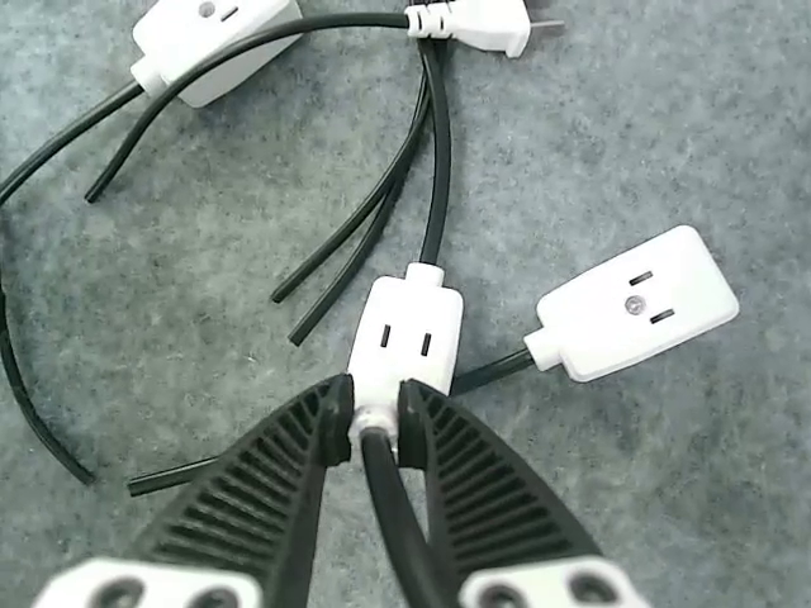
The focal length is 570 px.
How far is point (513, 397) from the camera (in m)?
0.18
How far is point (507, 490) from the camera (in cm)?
9.5
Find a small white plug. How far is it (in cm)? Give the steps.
Pixel: (407, 338)
Opposite edges: (354, 343), (454, 363)
Apparent size = √((454 - 354)² + (363 - 343)²) = 102 px
Real size ≈ 2.8 cm
Depth = focal length × real size / apparent size = 570 × 2.8 / 102 = 15.6 cm
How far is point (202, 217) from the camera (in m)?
0.20
